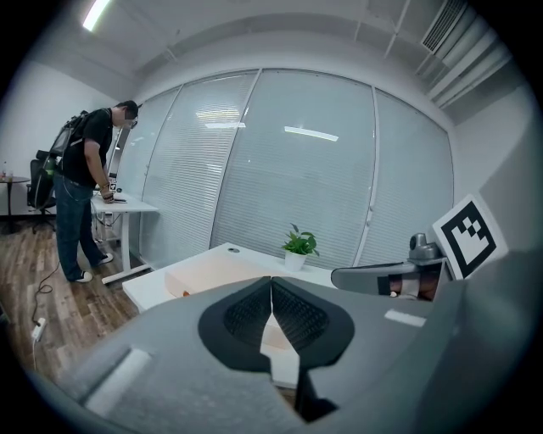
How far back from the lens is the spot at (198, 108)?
roughly 98.7 cm

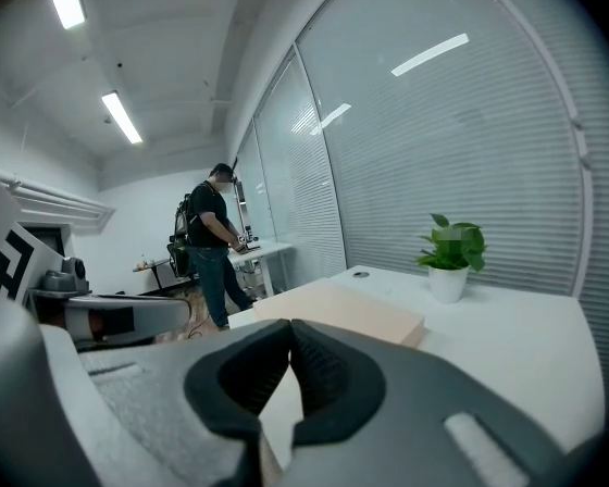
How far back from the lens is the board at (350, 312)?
roughly 32.5 cm

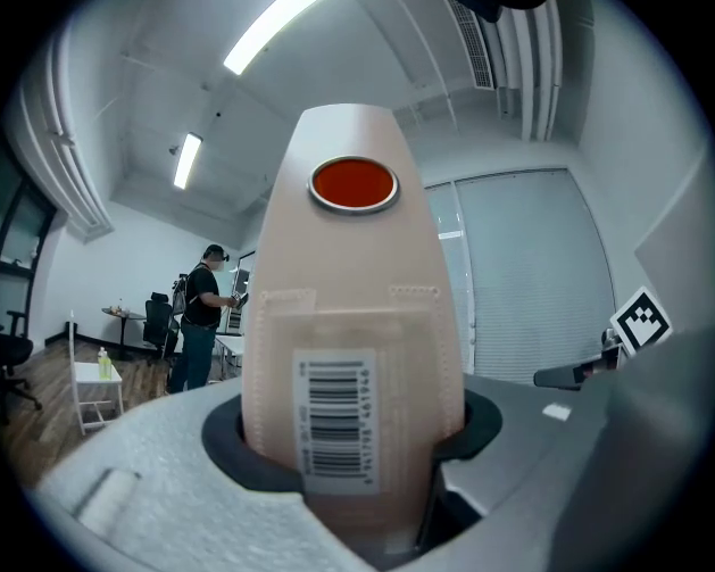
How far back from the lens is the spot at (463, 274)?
roughly 109.6 cm

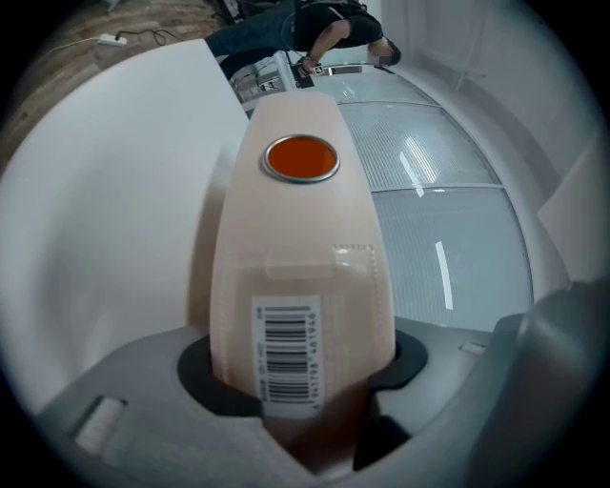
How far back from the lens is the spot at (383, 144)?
roughly 82.6 cm

